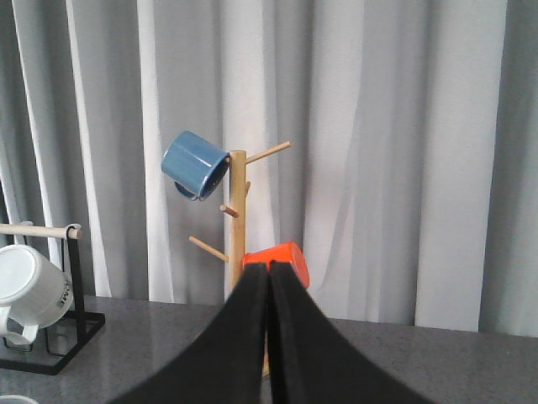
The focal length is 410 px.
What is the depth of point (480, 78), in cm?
55.8
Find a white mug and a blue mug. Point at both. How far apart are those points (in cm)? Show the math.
White mug: pixel (36, 290), depth ≈ 51.8 cm
Blue mug: pixel (195, 163), depth ≈ 53.8 cm
Difference in the image plane ≈ 25.0 cm
Depth difference = 53.8 - 51.8 = 2.0 cm
Total distance = √(difference in the image plane² + depth difference²) = √(25.0² + 2.0²) = 25.1 cm
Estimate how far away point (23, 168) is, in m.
0.745
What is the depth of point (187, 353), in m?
0.072
